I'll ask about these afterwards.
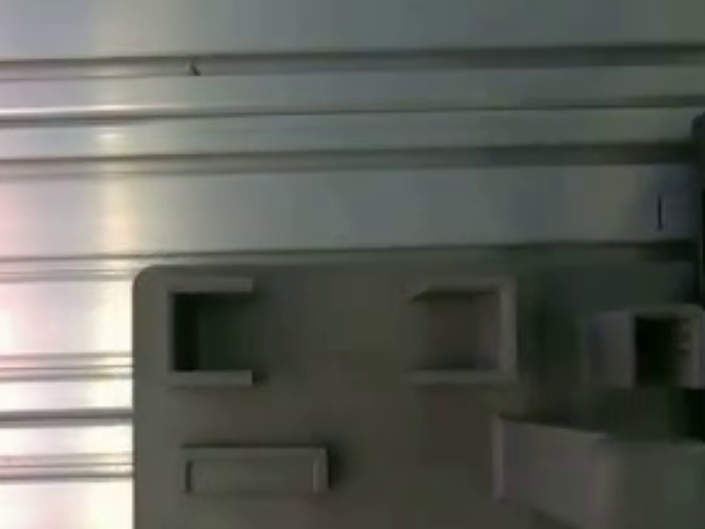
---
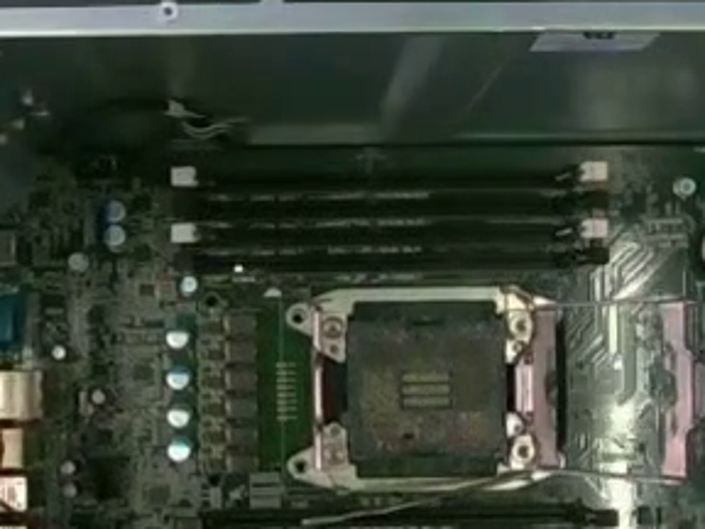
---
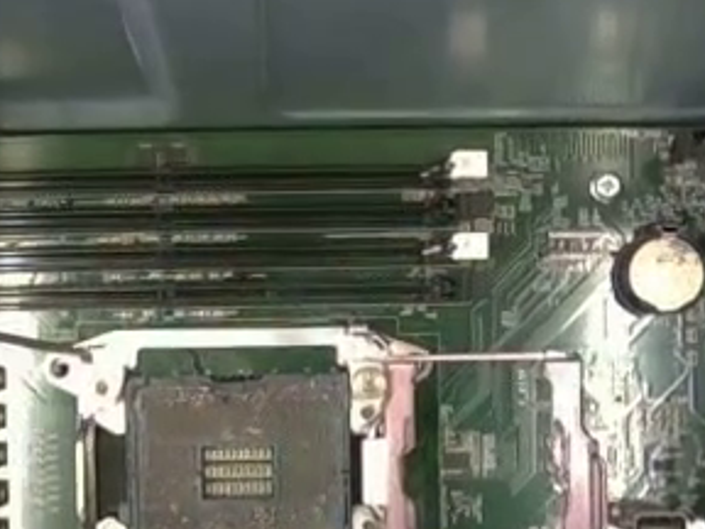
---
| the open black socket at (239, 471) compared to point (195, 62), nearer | point (195, 62) |
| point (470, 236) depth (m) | 0.248 |
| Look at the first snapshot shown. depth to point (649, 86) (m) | 0.410 |
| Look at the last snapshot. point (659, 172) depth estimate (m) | 0.273 |
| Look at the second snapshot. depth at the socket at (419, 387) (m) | 0.363 |
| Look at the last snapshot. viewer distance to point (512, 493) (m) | 0.261 |
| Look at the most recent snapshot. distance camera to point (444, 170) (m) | 0.256 |
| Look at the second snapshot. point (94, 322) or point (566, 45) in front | point (566, 45) |
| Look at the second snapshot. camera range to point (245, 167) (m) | 0.368 |
